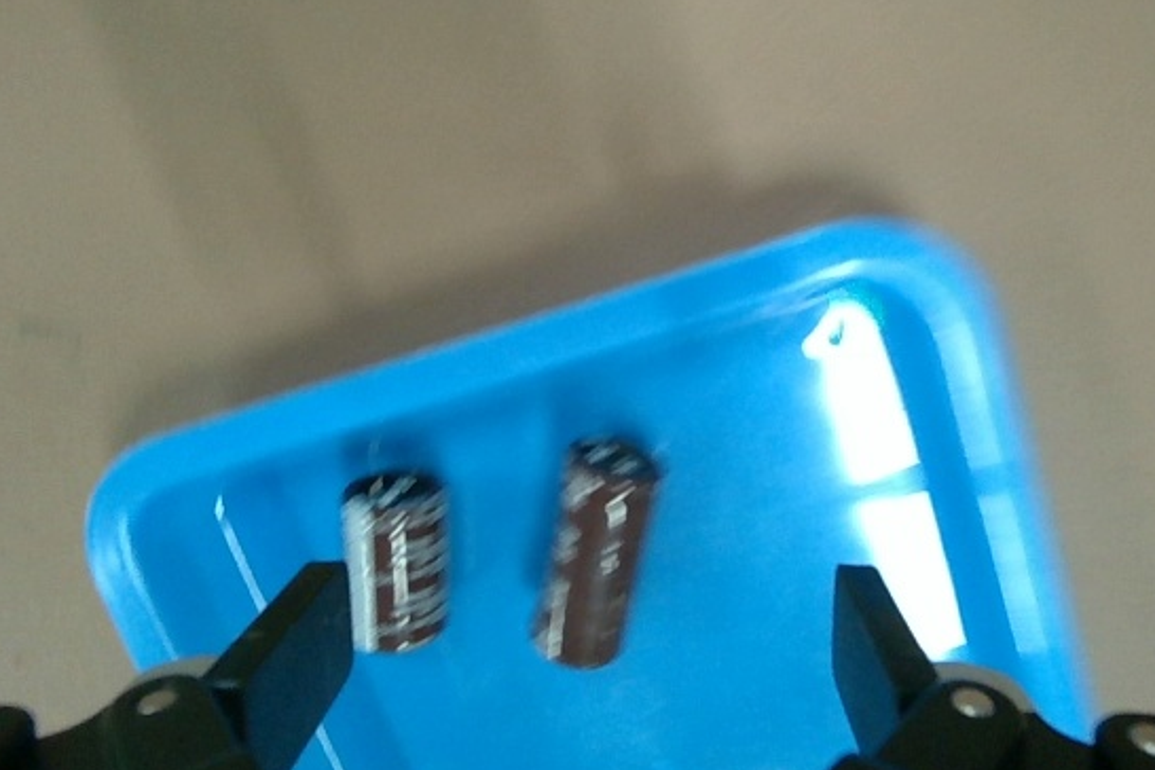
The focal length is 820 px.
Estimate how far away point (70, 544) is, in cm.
26.7
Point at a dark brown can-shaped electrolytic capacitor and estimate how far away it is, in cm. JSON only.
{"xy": [610, 481], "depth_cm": 21.8}
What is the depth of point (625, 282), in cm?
24.1
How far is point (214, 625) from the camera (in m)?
0.253
